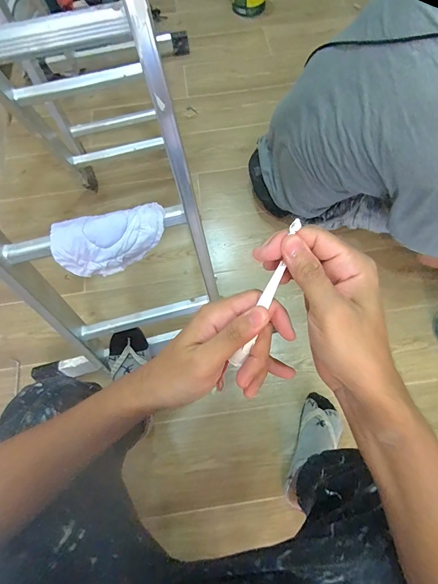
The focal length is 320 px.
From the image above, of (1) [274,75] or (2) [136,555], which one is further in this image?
(1) [274,75]

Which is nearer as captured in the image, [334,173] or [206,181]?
[334,173]

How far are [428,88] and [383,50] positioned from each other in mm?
110

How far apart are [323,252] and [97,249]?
403 mm

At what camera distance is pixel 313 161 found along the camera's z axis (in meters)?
0.716

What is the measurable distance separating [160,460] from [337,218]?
787mm

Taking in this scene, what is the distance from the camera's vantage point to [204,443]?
2.640 feet

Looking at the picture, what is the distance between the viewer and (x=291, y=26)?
1.369 metres

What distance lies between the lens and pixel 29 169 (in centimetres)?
115.1

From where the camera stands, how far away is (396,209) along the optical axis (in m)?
0.671

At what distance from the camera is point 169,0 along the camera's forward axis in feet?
5.095

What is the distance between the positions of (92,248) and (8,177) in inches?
35.14

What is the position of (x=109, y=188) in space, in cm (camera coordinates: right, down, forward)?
(-38.6, -36.6, 112.0)

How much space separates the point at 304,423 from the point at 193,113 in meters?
1.191

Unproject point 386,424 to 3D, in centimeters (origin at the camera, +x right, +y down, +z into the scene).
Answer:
(11.7, 9.2, 22.0)

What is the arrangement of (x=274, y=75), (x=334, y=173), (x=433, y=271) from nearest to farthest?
1. (x=334, y=173)
2. (x=433, y=271)
3. (x=274, y=75)

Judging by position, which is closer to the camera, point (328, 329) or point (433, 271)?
point (328, 329)

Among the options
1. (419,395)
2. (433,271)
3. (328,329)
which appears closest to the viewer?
(328,329)

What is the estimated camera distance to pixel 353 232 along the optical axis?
97.8 centimetres

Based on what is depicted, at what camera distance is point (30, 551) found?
1.231ft

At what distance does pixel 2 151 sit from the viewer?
121.1cm

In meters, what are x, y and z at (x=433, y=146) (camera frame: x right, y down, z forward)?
(0.391, -0.265, 0.549)

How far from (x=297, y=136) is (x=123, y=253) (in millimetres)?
500
